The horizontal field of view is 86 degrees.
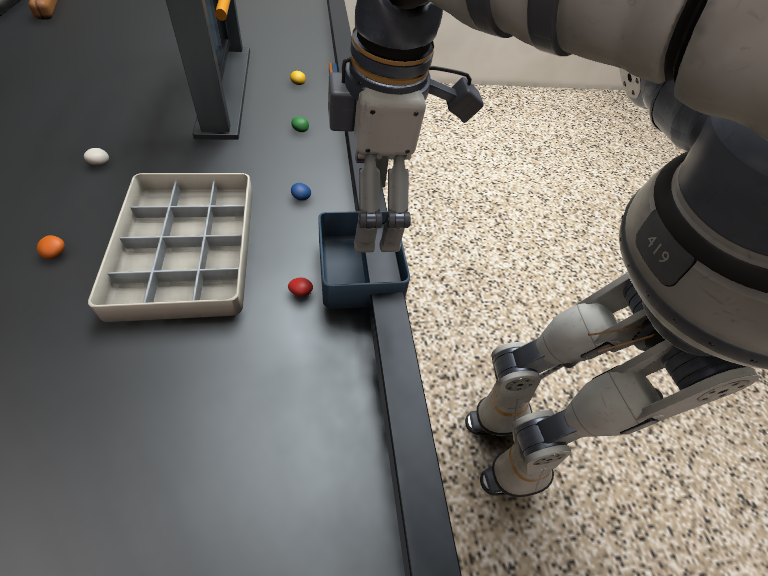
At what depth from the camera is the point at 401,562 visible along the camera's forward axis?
0.344 m

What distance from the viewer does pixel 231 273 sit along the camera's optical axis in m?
0.490

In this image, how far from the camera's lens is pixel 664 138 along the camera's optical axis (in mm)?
2497

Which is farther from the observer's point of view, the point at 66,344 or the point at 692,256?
the point at 692,256

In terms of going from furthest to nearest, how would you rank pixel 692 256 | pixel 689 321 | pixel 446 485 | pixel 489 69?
pixel 489 69 → pixel 446 485 → pixel 689 321 → pixel 692 256

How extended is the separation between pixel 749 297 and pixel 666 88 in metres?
0.262

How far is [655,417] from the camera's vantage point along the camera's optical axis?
709mm

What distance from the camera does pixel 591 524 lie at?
1.142m

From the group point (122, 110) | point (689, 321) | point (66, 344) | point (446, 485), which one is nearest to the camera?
point (66, 344)

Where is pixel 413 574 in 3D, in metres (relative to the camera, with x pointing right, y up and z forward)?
(0.023, -0.219, 0.315)

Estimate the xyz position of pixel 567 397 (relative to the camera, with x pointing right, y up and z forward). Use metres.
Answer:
(0.610, -0.364, 1.372)

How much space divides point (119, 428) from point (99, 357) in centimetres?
8.5

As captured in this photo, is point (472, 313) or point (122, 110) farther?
point (472, 313)

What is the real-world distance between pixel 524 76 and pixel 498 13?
9.440 feet

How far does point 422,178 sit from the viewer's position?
201.2cm

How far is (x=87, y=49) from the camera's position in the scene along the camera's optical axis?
0.802m

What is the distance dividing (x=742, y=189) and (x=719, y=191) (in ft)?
0.085

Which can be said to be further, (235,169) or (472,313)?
(472,313)

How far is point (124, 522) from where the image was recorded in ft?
1.119

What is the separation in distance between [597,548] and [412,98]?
4.209 ft

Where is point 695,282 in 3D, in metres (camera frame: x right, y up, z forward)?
(0.369, 0.007, 0.488)

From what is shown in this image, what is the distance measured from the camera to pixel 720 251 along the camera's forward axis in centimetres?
45.8

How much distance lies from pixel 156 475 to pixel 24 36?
0.940m
